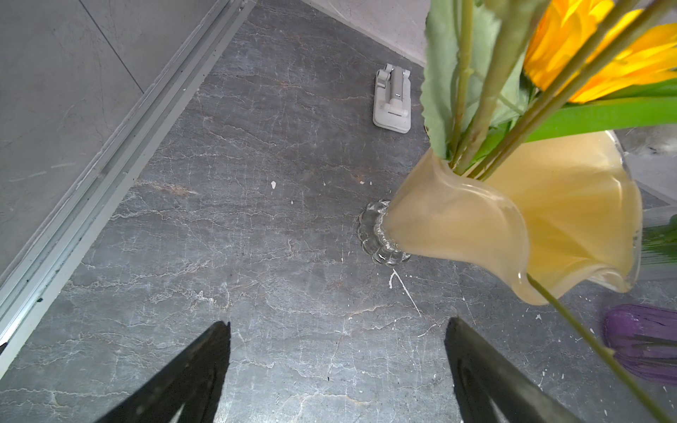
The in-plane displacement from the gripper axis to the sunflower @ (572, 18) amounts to 9.6 centimeters right and 10.7 centimeters up.
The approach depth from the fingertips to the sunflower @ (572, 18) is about 5.6 centimeters.
